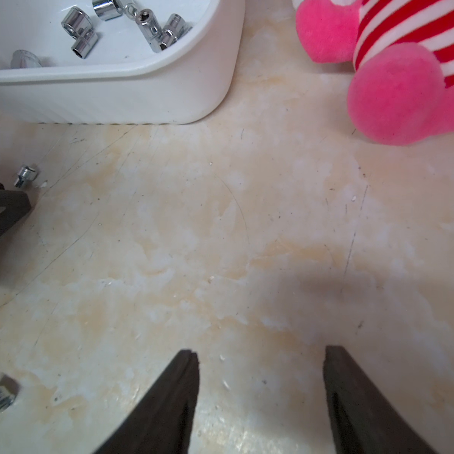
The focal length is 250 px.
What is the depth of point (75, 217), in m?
0.205
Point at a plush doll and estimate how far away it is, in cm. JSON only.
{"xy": [445, 59], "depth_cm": 12.5}
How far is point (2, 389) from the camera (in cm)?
16.8
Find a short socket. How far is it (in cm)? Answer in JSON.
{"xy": [85, 43], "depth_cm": 25.0}
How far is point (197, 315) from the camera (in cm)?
16.5
